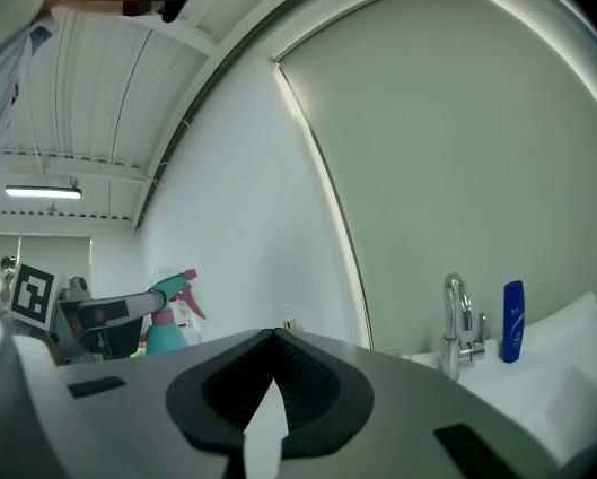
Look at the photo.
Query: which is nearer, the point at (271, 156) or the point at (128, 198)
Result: The point at (271, 156).
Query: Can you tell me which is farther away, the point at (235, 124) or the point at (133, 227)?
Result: The point at (133, 227).
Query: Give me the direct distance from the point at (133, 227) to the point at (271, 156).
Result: 423.9 centimeters.
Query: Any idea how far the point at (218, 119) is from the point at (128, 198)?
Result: 278.0 centimeters.
